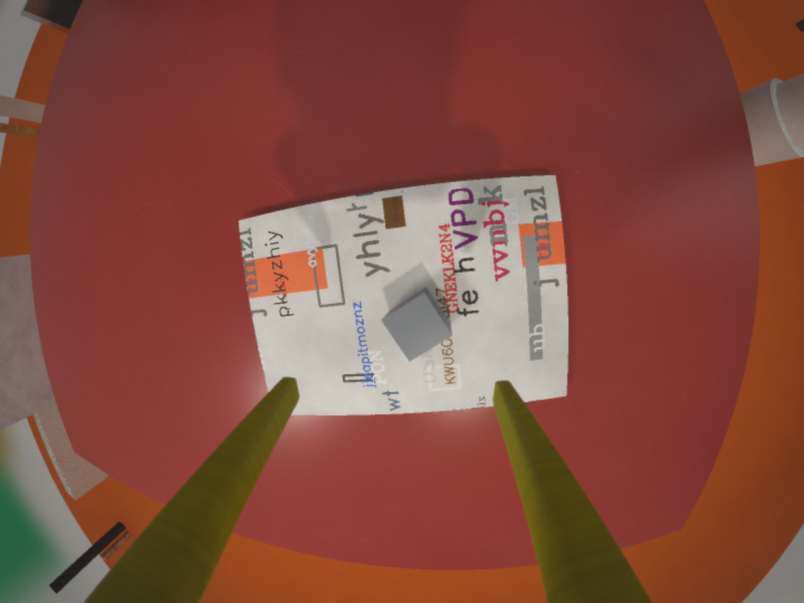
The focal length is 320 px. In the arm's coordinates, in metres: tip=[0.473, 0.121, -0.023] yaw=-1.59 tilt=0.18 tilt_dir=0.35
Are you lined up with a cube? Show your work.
Cube: at (418, 324)
Where the gripper would land: (411, 338)
Offset right in the picture ≈ 0.004 m
Offset up in the picture ≈ 0.007 m
Picture right, in the arm's axes = (cos(yaw), sin(yaw)) = (cos(-1.59), sin(-1.59)) = (-0.019, -1.000)
Picture up, in the arm's axes = (-sin(yaw), cos(yaw)) = (1.000, -0.019)
Move = offset right * picture right + offset up * picture up = 0.004 * (-0.019, -1.000) + 0.007 * (1.000, -0.019) = (0.007, -0.004) m
New position = tip + move = (0.473, 0.121) + (0.007, -0.004) = (0.480, 0.117) m
Distance to move = sqrt(0.007^2 + (-0.004)^2) = 0.008 m
Lined up (within 0.02 m)? 0.008 < 0.02, so yes
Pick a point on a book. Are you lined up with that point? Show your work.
Book: at (386, 259)
Where the gripper would land: (411, 338)
Offset right in the picture ≈ -0.018 m
Offset up in the picture ≈ 0.041 m
Picture right, in the arm's axes = (cos(yaw), sin(yaw)) = (cos(-1.59), sin(-1.59)) = (-0.019, -1.000)
Picture up, in the arm's axes = (-sin(yaw), cos(yaw)) = (1.000, -0.019)
Move = offset right * picture right + offset up * picture up = -0.018 * (-0.019, -1.000) + 0.041 * (1.000, -0.019) = (0.041, 0.017) m
New position = tip + move = (0.473, 0.121) + (0.041, 0.017) = (0.514, 0.138) m
Distance to move = sqrt(0.041^2 + 0.017^2) = 0.044 m
Lined up (within 0.02 m)? 0.044 >= 0.02, so no
